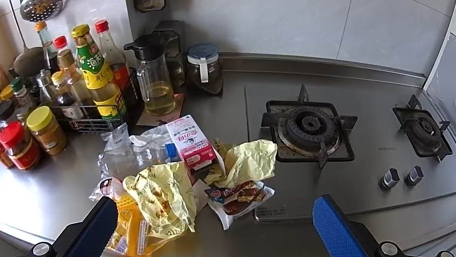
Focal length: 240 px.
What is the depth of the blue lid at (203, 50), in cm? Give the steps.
Real span ≈ 8.5 cm
Endpoints: (187, 50), (218, 50)
Span in the image = 218 - 187 = 31 px
Distance from the camera = focal length * real span / span in the image = 240 * 8.5 / 31 = 65.8 cm
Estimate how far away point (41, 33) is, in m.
0.447
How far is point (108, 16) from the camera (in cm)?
50.9
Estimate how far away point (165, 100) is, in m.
0.581
